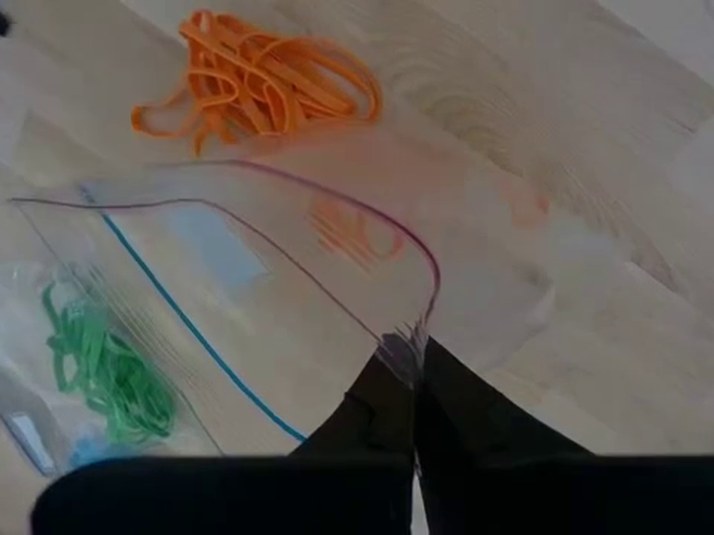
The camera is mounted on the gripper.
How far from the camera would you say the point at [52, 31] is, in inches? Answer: Somewhere near 11.0 inches.
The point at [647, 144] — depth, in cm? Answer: Depth: 23.5 centimetres.
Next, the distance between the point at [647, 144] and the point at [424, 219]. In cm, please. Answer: ~11.8 centimetres
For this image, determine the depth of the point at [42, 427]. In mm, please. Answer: Roughly 383 millimetres from the viewpoint.
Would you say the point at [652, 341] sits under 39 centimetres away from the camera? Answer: yes
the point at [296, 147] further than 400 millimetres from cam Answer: no
